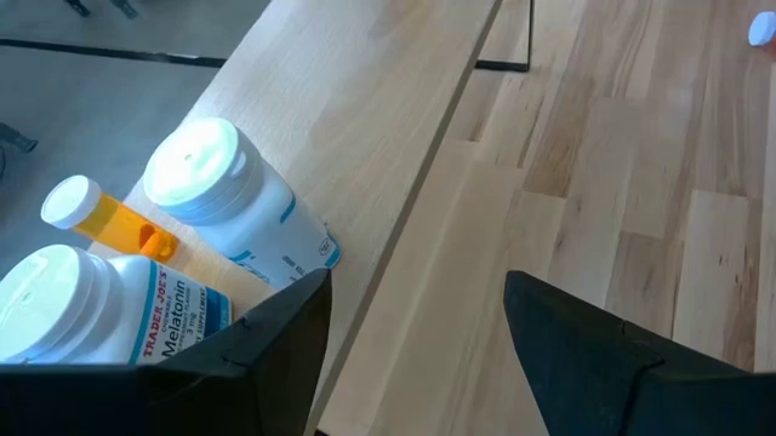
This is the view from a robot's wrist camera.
What's the lateral misalignment of the small white bottle near (211, 182) relative to the jaws? Answer in a sentence. Answer: I'd say 7.0 cm to the left.
Robot: what's my move to the blue-banded label near (187, 310) in my own frame, on all axes? Reply in plain English. Answer: 9.7 cm to the left, 3.7 cm down and 4.6 cm forward in the gripper frame.
From the wrist camera, does the slim translucent orange bottle near (79, 210) show up left or right of the gripper? Tell me briefly. Answer: My answer: left.
Report the distance the slim translucent orange bottle near (79, 210) lies ahead of the fingertips along the gripper's heading. Tell me briefly. Answer: About 7.6 cm.
After going 5 cm forward, am I still short of the small white bottle near (211, 182)? Answer: No
